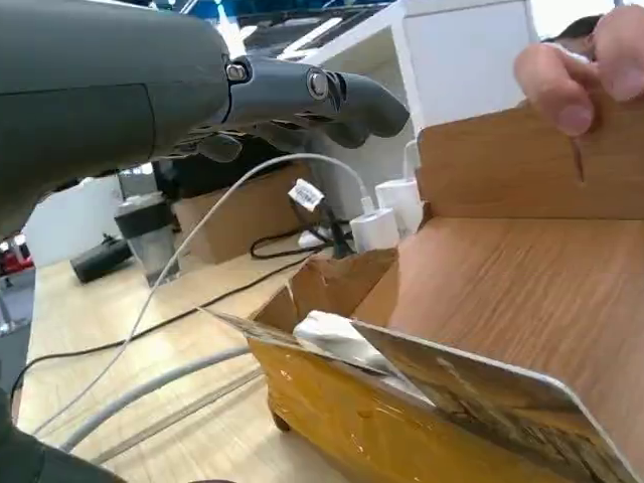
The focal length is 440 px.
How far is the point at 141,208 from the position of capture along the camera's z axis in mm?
735

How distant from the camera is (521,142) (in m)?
0.264

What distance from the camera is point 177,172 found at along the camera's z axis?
0.779 metres

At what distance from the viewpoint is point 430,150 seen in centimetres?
31.8

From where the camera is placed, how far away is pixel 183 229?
81.2 cm

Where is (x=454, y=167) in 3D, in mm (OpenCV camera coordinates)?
(90, -51, 308)

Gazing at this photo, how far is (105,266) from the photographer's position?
3.279 ft

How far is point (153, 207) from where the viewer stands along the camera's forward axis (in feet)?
2.438

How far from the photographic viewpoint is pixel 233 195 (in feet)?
2.687

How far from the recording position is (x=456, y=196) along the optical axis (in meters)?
0.319
